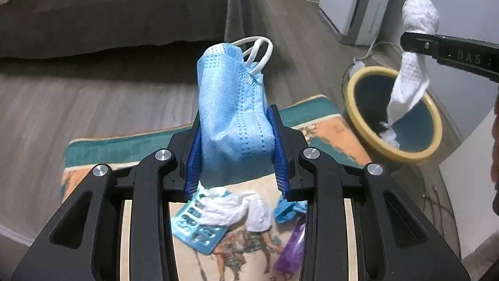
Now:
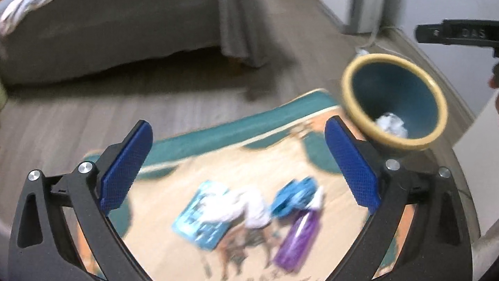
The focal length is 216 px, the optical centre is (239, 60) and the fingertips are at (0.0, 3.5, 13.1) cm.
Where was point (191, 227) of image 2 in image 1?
[187, 229]
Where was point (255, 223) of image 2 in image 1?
[255, 228]
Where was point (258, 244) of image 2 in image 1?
[258, 250]
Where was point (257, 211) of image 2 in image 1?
[258, 215]
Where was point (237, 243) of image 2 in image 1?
[235, 248]
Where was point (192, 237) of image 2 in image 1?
[189, 240]
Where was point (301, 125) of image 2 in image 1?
[305, 130]
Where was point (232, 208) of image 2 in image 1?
[232, 211]
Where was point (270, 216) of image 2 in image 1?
[272, 221]
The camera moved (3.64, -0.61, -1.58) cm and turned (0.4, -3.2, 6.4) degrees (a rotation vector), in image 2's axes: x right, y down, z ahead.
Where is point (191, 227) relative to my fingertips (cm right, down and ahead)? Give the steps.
In image 1: (187, 229)
Lens distortion: too large to triangulate
Depth by eye ~ 22.6 cm
Right of the camera ~ -6.7 cm
Down from the camera ~ 23.0 cm
Offset = (right, down, depth) - fingertips = (-6.7, 23.0, 22.6) - (0.0, 3.5, 13.1) = (-6.7, 19.5, 9.5) cm
If I closed now, would that point be between the fingertips? no
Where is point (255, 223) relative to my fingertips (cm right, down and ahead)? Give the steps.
In image 1: (255, 228)
Lens distortion: too large to triangulate
Depth by eye ~ 22.8 cm
Right of the camera ~ 2.1 cm
Down from the camera ~ 21.9 cm
Offset = (right, down, depth) - fingertips = (2.1, 21.9, 22.8) - (0.0, 3.5, 13.1) = (2.1, 18.4, 9.7) cm
If I closed now, would that point be between the fingertips? no
